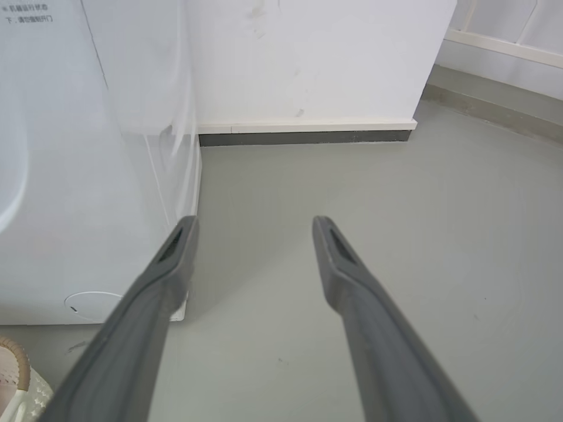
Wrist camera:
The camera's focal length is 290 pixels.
distance camera to the point at 435,333:
537 mm
far object the white wall near 316,58 vs the point at 343,113:
the point at 343,113
the machine near 52,175 vs the point at 278,210 farther:
the point at 278,210
the point at 370,93 range from camera:
899 mm
